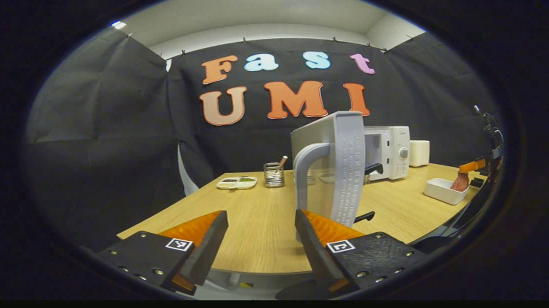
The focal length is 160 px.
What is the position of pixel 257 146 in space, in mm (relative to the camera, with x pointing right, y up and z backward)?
(-108, 57, -997)

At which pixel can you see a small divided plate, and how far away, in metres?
(237,182), 0.654 metres

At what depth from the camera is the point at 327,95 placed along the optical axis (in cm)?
89.1

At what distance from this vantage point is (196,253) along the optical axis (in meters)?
0.065

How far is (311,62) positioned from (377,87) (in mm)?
486

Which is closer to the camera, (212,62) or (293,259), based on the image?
(293,259)

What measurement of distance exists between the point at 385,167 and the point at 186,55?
156.8 centimetres

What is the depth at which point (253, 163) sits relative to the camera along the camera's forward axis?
101.5 cm

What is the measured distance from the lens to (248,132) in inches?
39.06

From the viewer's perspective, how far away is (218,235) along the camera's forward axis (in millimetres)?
107

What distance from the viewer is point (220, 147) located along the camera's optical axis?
3.345 ft

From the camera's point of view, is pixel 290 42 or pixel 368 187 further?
pixel 290 42

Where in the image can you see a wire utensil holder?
[273, 174]

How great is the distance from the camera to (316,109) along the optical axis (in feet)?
2.999

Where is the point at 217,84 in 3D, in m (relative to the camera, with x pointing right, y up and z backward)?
(-0.392, 0.561, -0.980)

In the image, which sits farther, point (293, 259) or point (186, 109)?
point (186, 109)

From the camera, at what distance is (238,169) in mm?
1034

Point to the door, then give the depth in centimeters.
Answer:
(345, 167), 14.2 centimeters

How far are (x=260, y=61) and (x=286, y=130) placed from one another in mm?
593

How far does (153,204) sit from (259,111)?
0.971m
